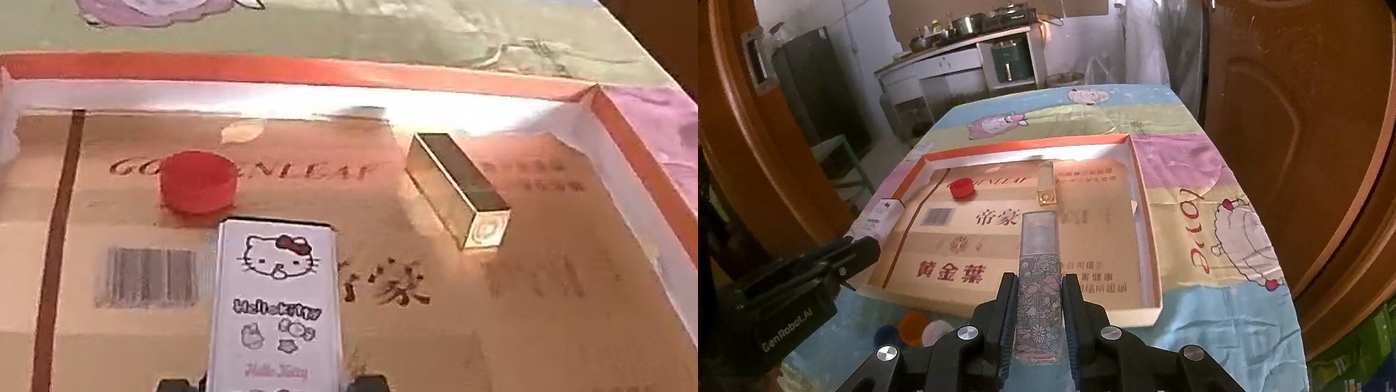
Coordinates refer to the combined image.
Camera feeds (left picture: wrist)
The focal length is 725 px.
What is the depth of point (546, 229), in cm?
30.1
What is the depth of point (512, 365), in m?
0.24
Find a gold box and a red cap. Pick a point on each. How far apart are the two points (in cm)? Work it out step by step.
Gold box: at (458, 188), depth ≈ 28.3 cm
Red cap: at (199, 180), depth ≈ 27.6 cm
Offset in the image plane ≈ 10.2 cm
Depth offset = 28.3 − 27.6 = 0.7 cm
Straight-line distance = √(offset in the image plane² + depth offset²) = √(10.2² + 0.7²) = 10.2 cm
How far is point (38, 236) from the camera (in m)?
0.26
